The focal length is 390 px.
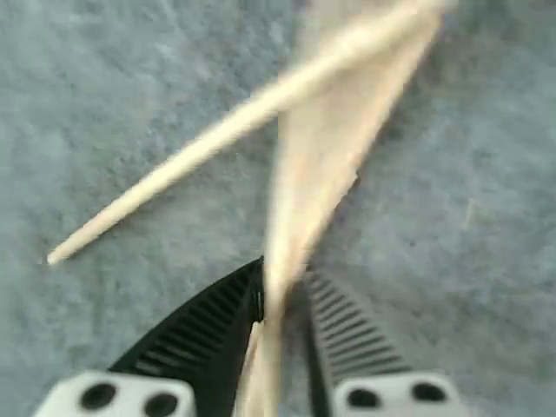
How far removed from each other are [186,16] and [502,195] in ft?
0.354

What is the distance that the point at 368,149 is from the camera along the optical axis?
0.113 meters

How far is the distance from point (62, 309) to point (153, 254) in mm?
50

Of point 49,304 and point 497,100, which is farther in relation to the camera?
point 49,304

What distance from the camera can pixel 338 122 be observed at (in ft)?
0.364

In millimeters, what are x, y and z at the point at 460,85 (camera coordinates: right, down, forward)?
(51, -32, 107)

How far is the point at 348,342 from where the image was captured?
0.091 m

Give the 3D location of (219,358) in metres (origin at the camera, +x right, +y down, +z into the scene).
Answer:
(-0.011, 0.035, 0.089)

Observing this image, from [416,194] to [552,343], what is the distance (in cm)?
7.1

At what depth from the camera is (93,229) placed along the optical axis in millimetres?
143

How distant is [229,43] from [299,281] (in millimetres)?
75

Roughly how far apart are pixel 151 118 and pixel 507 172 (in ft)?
0.363

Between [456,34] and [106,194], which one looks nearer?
[456,34]

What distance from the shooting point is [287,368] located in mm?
142

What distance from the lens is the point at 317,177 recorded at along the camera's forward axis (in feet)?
0.382

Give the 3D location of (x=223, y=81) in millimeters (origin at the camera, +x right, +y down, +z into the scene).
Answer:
(-15, -38, 123)

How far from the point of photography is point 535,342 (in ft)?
0.431

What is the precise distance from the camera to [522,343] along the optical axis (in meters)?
0.133

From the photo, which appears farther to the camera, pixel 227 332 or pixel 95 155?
pixel 95 155

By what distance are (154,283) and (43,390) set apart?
0.279 feet

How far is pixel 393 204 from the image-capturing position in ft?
0.397
